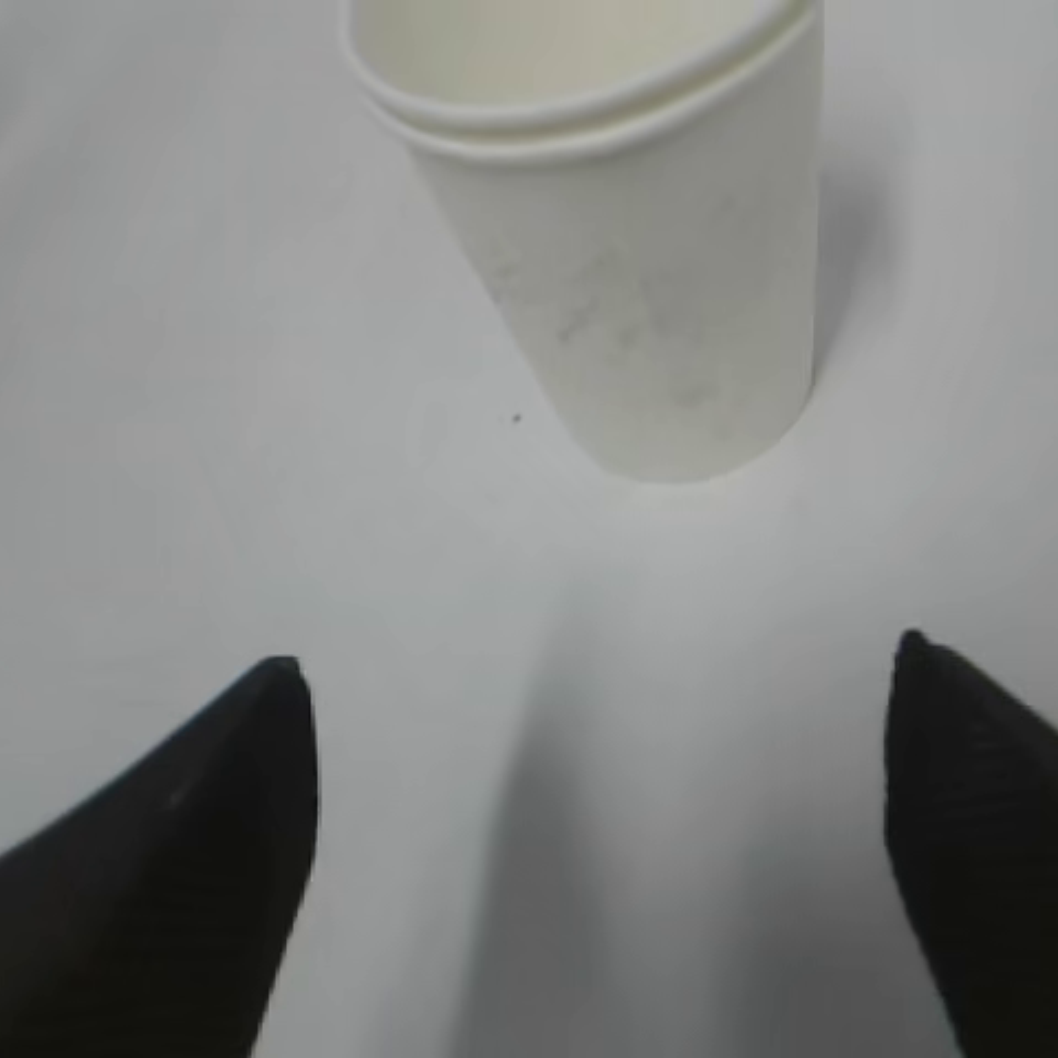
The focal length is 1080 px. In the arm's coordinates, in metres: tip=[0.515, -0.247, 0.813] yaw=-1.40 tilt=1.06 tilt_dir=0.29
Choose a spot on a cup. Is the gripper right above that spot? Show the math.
Cup: at (660, 287)
Where the gripper would land: (670, 859)
Offset right in the picture ≈ 0.011 m
Offset up in the picture ≈ 0.067 m
Picture right, in the arm's axes = (cos(yaw), sin(yaw)) = (cos(-1.40), sin(-1.40)) = (0.170, -0.985)
Picture up, in the arm's axes = (-sin(yaw), cos(yaw)) = (0.985, 0.170)
Move = offset right × picture right + offset up × picture up = 0.011 × (0.170, -0.985) + 0.067 × (0.985, 0.170) = (0.068, 0.001) m
Target = tip + move = (0.515, -0.247) + (0.068, 0.001) = (0.583, -0.246) m
Distance to move = √(0.068² + 0.001²) = 0.068 m
Lined up (within 0.02 m)? 0.068 ≥ 0.02, so no
